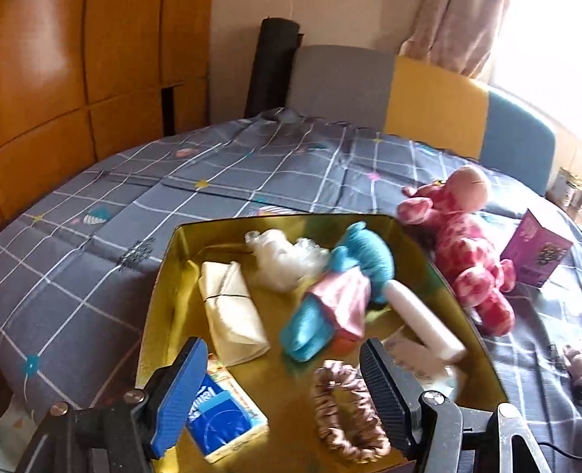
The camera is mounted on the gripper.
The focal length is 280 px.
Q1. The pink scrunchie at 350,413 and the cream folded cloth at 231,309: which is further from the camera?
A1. The cream folded cloth.

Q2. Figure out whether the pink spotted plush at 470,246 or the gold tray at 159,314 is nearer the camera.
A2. The gold tray.

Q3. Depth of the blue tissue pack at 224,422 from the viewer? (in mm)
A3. 153 millimetres.

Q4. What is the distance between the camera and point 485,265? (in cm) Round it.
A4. 26 centimetres.

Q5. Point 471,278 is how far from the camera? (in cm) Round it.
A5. 23 centimetres.

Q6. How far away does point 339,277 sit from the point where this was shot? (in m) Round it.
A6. 0.24 metres.

